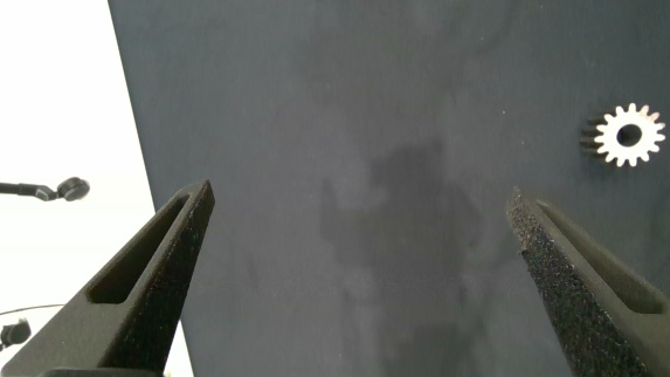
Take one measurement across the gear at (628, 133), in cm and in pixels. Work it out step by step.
Physical size ≈ 3.8 cm
Opposite edges: (609, 114), (648, 153)
Size in pixels = √((648 - 609)² + (153 - 114)²) = 55 px
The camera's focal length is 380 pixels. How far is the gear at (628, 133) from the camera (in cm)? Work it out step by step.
Distance from the camera = focal length · physical size / size in pixels = 380 · 3.8 / 55 = 26.3 cm
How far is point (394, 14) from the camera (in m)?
0.30
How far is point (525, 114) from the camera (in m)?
0.29
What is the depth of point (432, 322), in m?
0.34
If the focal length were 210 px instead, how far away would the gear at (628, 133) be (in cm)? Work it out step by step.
Distance from the camera = focal length · physical size / size in pixels = 210 · 3.8 / 55 = 14.5 cm
